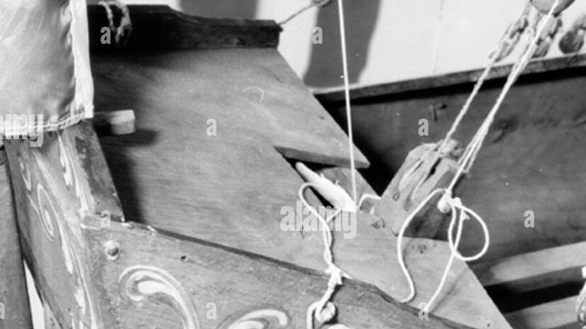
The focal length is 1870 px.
camera depth of the wooden pulley block located at [419, 188] (millimetres)	786
d(the wooden pulley block located at [419, 188], the surface at [310, 253]) (millimetres)	56
range the surface at [134, 144] to the surface at [183, 291] (millimetres)	130
